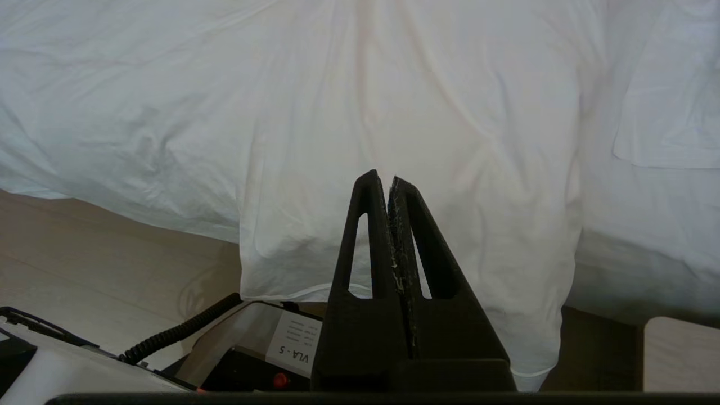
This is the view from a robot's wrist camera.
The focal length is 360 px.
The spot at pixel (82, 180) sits 61.6 cm from the camera.
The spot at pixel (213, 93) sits 48.6 cm from the camera.
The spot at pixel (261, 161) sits 44.1 cm from the camera.
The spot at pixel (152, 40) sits 60.0 cm from the camera.
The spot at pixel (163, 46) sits 58.4 cm from the camera.
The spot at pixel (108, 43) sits 64.1 cm from the camera.
